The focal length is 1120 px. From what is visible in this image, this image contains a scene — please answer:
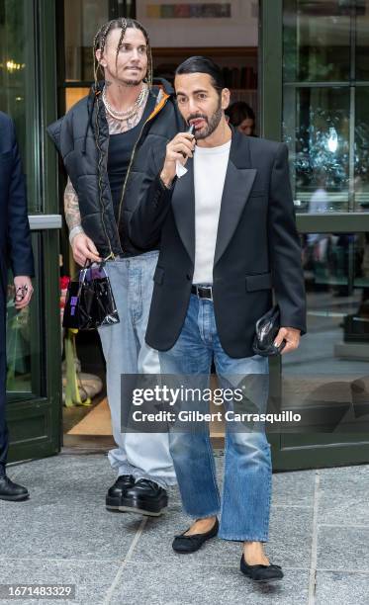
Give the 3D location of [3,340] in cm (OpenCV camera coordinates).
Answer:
(-89, 19, 550)

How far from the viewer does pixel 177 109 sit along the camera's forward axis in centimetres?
511

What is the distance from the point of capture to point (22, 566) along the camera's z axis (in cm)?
456

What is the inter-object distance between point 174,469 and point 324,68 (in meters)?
2.35

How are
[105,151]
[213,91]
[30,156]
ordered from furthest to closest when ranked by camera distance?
1. [30,156]
2. [105,151]
3. [213,91]

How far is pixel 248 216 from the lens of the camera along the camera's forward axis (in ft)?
14.3

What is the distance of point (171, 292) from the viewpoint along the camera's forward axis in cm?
446

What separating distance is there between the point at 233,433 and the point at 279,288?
0.59m

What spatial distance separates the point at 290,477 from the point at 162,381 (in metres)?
1.53

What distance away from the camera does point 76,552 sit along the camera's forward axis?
475cm

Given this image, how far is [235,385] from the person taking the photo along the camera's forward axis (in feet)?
14.4

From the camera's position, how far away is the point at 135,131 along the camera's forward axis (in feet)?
16.6

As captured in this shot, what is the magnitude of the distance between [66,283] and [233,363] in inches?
136

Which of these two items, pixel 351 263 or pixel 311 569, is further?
pixel 351 263

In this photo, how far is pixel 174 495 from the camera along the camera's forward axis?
5.56 metres

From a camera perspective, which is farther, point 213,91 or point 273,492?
point 273,492

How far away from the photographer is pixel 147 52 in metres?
5.09

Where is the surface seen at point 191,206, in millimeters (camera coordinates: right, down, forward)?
(27, -379, 4414)

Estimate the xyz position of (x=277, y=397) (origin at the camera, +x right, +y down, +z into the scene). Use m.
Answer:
(0.50, 0.52, 6.07)

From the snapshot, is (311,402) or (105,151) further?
(311,402)

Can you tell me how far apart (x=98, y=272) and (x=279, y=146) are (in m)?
1.10

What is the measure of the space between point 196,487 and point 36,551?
0.74 meters

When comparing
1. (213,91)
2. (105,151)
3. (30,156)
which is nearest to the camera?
(213,91)
